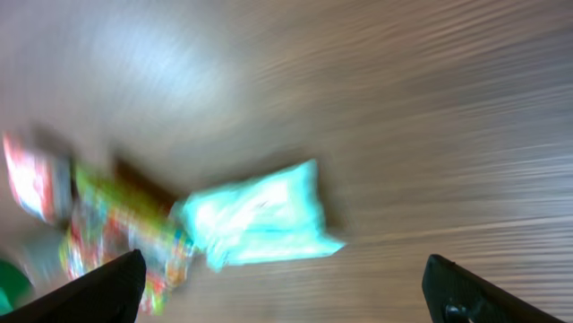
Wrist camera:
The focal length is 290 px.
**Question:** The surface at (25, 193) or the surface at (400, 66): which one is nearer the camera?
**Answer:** the surface at (400, 66)

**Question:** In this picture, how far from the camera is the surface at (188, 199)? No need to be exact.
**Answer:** 249 mm

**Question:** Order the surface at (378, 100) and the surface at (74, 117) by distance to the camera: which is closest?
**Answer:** the surface at (378, 100)

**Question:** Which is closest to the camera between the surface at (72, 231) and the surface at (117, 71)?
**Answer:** the surface at (117, 71)

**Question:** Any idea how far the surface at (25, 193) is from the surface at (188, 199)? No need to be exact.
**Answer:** 182 mm

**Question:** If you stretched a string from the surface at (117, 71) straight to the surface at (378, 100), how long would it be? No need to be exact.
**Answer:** 202 mm

